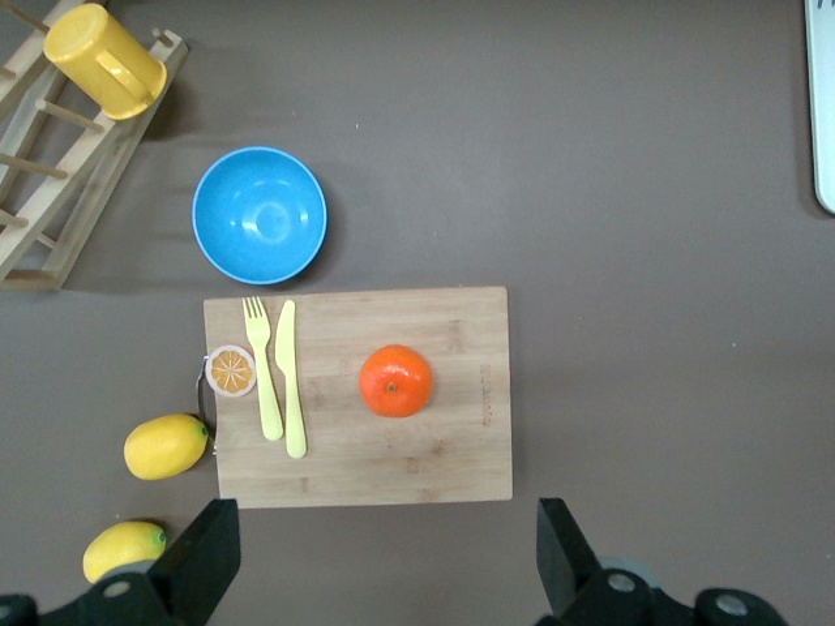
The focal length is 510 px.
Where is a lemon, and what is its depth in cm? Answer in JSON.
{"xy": [163, 446], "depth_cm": 52.3}
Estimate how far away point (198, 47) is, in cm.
53.9
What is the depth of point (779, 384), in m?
0.556
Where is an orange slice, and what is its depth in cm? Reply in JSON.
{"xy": [230, 365], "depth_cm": 55.0}
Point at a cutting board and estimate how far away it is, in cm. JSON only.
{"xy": [445, 453], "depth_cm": 55.7}
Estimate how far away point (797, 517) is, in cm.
56.8
